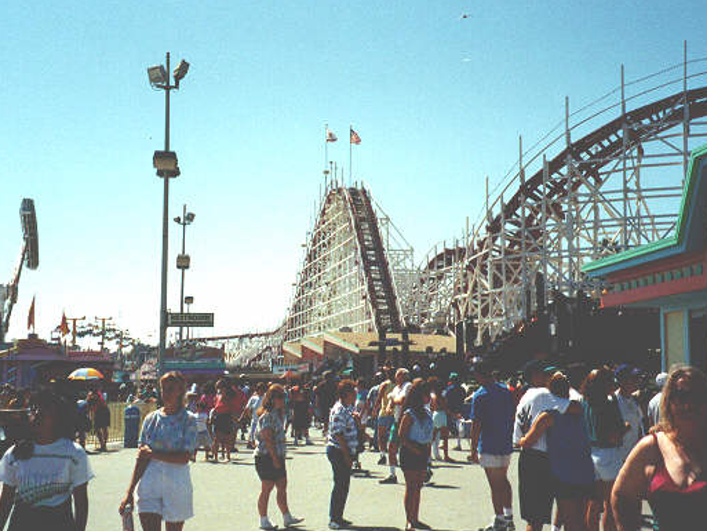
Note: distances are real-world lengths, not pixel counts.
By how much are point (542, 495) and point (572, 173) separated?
22.4 metres

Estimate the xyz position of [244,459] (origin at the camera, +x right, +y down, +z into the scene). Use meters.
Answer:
(-2.02, 3.62, 15.85)

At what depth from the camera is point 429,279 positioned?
49120 millimetres

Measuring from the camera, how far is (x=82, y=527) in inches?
168

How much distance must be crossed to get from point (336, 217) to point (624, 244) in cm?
3049

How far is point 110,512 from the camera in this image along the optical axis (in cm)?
930

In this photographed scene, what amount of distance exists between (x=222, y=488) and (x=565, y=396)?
6235 millimetres

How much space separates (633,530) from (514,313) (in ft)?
99.4

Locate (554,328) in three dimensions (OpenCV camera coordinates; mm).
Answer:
(4381, 1381, 18238)

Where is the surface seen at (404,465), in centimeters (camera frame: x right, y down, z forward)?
(48, 188, 796)

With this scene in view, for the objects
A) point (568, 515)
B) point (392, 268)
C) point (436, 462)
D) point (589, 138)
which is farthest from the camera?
point (392, 268)

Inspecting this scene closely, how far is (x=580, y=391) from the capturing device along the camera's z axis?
6722 millimetres

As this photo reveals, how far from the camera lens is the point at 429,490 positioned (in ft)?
35.2

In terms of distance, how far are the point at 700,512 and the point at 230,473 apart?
1110cm

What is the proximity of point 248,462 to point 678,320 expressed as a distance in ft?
25.6

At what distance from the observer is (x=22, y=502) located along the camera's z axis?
4.22m

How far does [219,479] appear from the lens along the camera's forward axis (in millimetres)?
12376

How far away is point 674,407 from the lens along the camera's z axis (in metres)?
2.93

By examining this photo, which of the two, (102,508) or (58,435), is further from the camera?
(102,508)

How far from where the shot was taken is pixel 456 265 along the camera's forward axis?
40.4 metres

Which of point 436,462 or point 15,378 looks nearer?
point 436,462

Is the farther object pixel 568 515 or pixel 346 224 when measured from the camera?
pixel 346 224

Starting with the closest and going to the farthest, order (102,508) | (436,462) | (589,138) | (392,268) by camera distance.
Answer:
1. (102,508)
2. (436,462)
3. (589,138)
4. (392,268)
